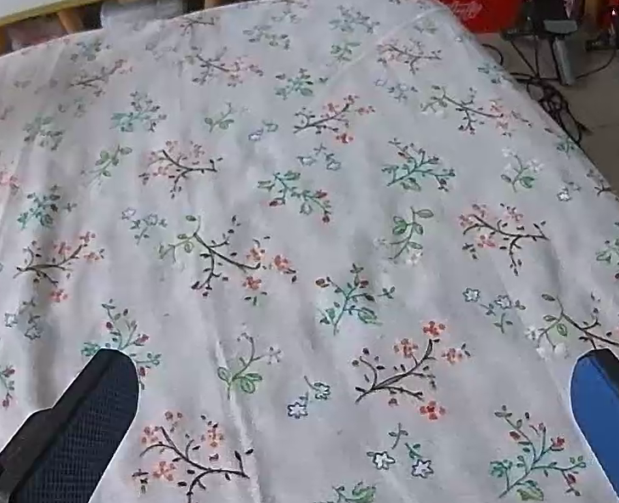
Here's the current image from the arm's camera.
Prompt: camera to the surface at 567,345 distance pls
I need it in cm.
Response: 25.3

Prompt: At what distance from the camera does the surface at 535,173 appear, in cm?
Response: 33.1

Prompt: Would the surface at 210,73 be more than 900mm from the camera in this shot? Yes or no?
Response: No

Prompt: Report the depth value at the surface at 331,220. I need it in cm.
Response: 31.4

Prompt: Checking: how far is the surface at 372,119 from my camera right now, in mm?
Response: 370

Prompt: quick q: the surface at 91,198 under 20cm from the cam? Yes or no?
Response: No

